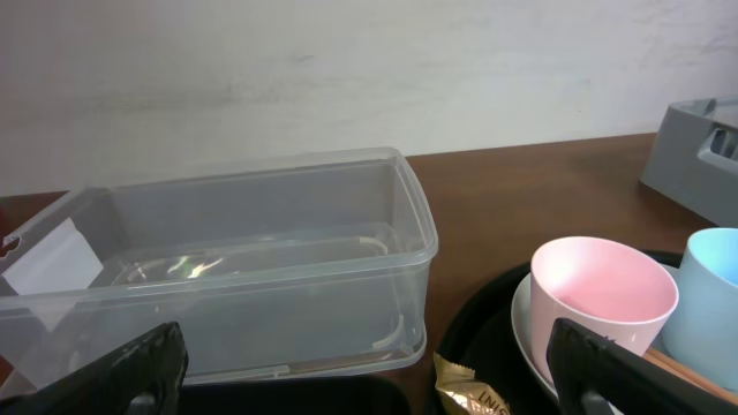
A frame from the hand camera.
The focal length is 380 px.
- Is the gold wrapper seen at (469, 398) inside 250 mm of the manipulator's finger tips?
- Yes
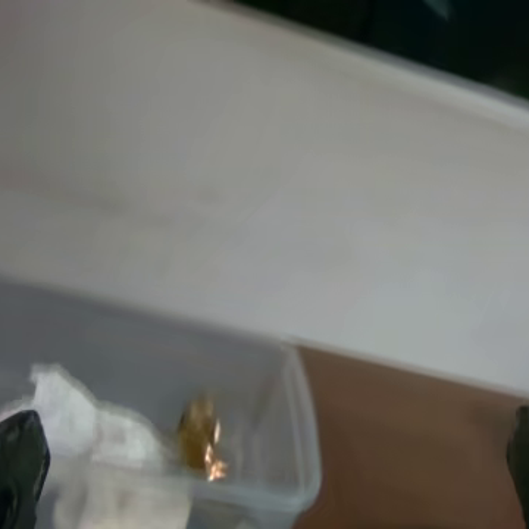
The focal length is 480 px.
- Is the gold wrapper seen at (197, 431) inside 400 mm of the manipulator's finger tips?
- Yes
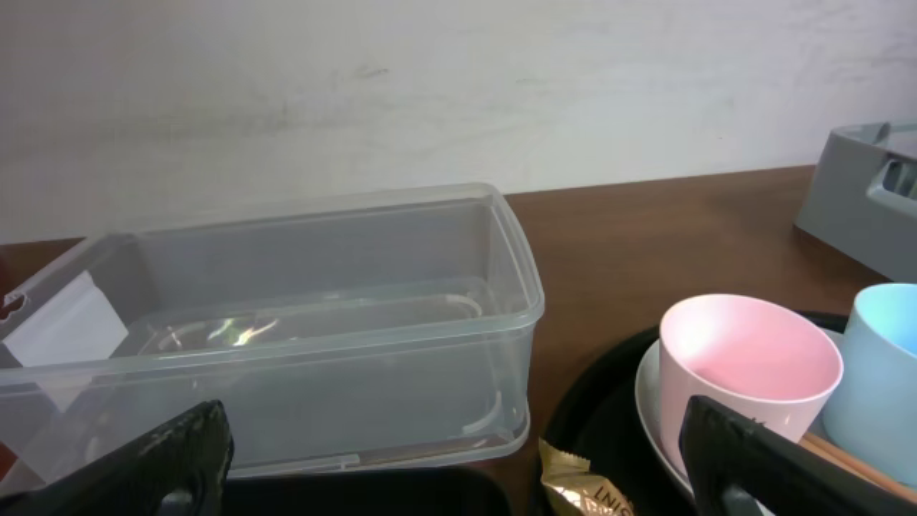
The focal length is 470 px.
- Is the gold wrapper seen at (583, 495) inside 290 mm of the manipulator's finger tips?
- Yes
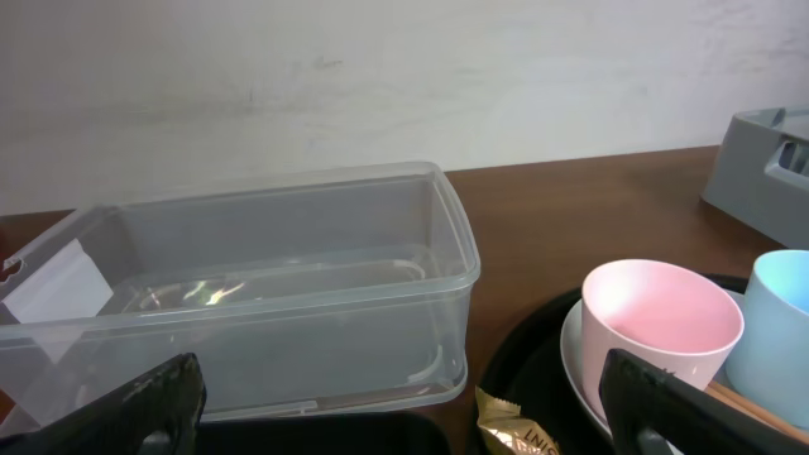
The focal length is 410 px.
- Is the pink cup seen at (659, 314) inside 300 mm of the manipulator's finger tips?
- Yes
